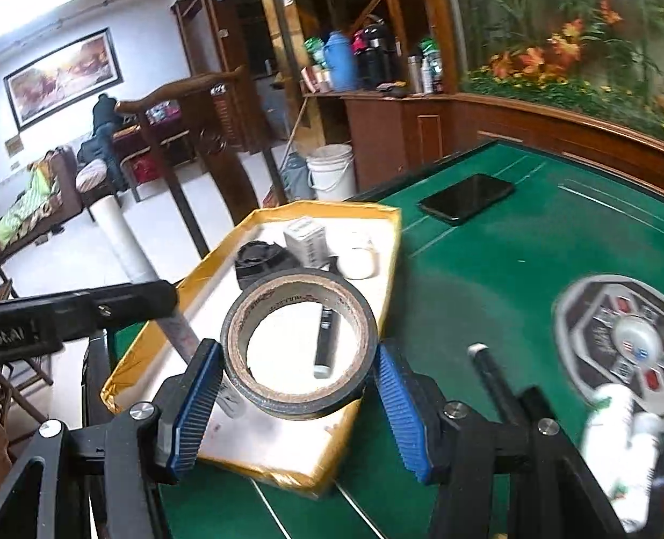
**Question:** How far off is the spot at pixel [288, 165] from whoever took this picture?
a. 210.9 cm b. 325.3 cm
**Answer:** a

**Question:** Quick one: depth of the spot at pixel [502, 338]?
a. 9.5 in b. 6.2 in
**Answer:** a

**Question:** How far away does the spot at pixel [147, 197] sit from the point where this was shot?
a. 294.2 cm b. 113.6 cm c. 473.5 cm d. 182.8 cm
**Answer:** a

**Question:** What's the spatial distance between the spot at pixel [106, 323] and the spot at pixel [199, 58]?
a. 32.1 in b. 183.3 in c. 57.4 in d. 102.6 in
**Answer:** b

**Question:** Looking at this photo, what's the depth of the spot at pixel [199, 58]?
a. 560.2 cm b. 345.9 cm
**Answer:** b

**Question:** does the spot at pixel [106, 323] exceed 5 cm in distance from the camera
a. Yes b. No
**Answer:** a

